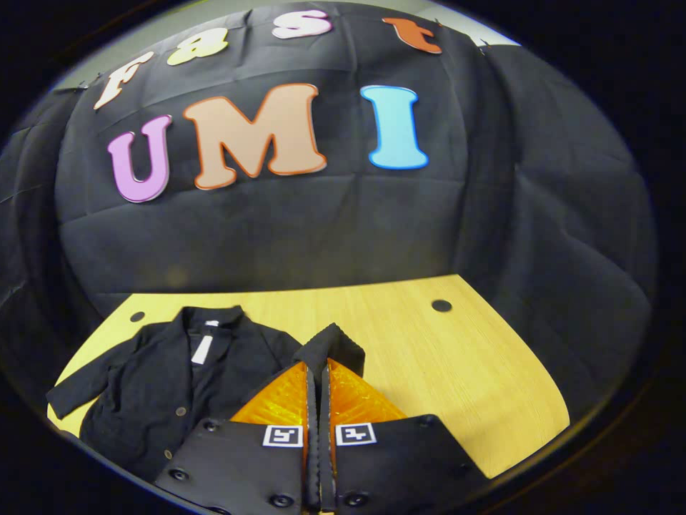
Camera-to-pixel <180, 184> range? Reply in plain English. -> 53.6 cm or so.
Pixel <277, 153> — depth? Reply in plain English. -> Around 55.8 cm.
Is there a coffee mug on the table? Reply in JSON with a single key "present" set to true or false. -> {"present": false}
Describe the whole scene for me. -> A gripper with orange fingers and black-and-white square markers reaches over a light wooden table where a dark buttoned garment is laid out. Behind the table hangs a black cloth backdrop with large colorful letters on it. The view is round and curved, as if through a fisheye lens.
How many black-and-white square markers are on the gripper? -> Two markers
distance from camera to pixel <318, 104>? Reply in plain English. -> Somewhere near 51.1 cm.
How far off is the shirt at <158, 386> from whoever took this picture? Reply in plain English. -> The camera is 26.1 cm from the shirt at <158, 386>.
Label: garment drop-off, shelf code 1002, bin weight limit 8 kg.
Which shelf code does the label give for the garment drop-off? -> The label gives shelf code 1002.
